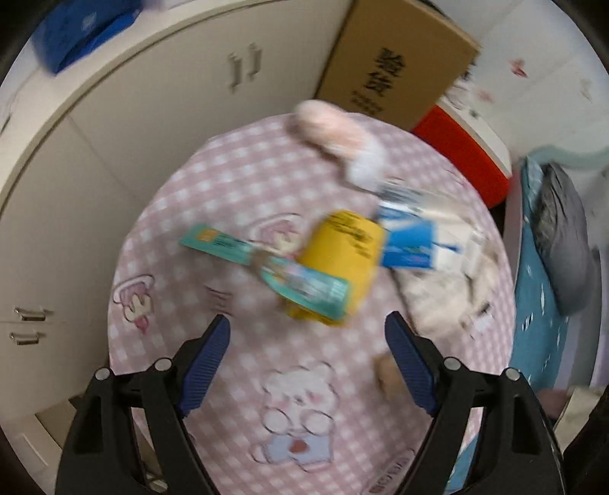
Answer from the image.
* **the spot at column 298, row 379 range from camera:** 7.6 inches
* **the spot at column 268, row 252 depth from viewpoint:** 7.0 inches
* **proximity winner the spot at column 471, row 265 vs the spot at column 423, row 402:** the spot at column 423, row 402
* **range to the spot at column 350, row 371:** 8.0 inches
